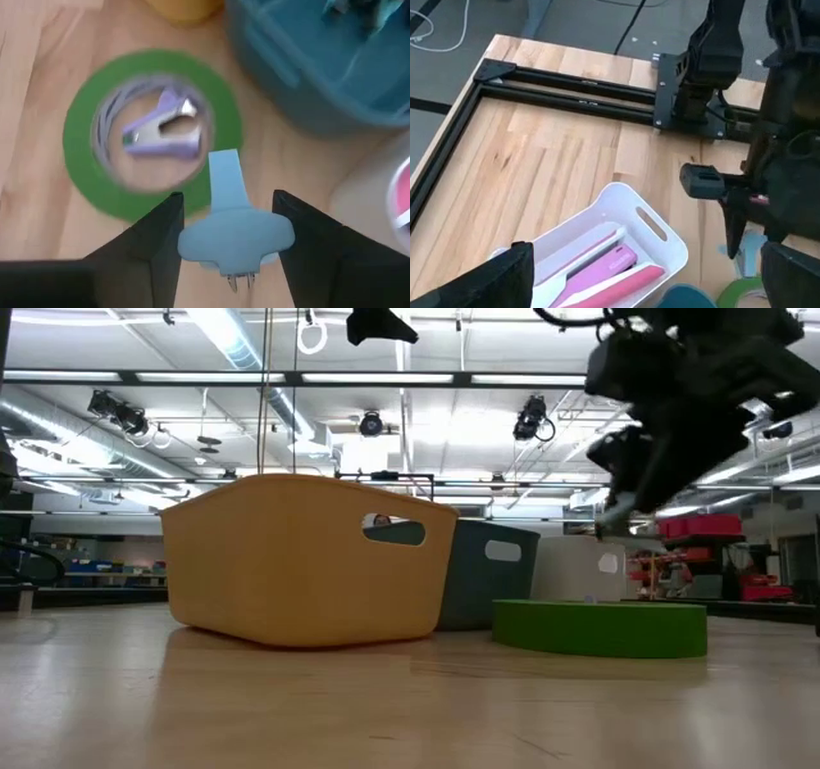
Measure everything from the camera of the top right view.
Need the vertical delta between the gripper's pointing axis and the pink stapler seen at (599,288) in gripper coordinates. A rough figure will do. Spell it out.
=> One hundred ninety-three millimetres down.
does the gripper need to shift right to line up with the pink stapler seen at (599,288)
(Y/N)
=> N.
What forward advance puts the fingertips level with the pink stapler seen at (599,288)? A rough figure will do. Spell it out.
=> Two hundred seventy-six millimetres.
